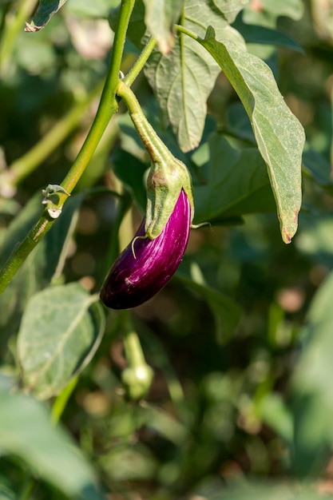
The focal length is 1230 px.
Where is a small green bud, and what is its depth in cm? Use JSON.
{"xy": [137, 381], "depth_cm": 106.9}
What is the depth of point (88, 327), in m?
1.019
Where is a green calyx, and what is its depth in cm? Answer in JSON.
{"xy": [160, 171], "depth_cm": 77.4}
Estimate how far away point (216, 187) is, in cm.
100.4
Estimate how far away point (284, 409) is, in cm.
142.4
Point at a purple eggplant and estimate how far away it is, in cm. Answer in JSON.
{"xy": [148, 261], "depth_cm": 78.4}
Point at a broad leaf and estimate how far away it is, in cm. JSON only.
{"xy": [266, 125], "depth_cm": 76.8}
